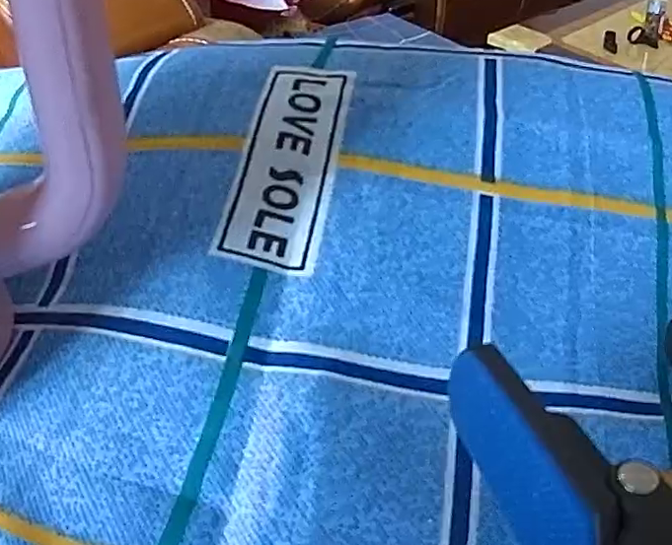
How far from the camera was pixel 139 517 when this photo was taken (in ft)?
0.499

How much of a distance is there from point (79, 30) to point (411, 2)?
1.893m

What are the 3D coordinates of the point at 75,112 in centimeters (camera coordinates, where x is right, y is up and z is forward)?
(-6.3, 3.9, 13.4)

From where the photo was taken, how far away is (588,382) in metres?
0.194

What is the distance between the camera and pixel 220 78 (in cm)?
24.9

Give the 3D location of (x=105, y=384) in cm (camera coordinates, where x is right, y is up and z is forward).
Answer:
(-7.2, -3.8, 18.1)

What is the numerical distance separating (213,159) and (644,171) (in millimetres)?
180

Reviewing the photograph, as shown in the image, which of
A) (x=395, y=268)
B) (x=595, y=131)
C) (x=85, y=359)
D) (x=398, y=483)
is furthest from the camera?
(x=595, y=131)

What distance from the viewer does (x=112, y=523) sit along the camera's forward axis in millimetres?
149

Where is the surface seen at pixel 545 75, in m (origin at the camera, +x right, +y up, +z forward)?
(0.098, 0.083, 0.252)

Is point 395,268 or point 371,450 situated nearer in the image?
point 371,450

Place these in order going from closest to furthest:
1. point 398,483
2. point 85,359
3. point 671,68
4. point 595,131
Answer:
point 398,483
point 85,359
point 595,131
point 671,68

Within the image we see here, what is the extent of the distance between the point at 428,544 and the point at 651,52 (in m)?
1.568

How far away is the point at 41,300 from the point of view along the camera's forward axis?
0.677ft

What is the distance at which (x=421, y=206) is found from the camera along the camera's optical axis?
22.1 centimetres

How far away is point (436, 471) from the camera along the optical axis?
0.171 meters

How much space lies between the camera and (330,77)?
24.6 cm

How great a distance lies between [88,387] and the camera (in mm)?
181

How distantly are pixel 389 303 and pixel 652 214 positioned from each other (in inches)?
4.67

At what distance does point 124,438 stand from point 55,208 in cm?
7.2

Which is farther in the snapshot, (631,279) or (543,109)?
(543,109)

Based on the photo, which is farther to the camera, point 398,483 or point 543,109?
point 543,109

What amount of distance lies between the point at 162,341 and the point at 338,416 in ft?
0.203
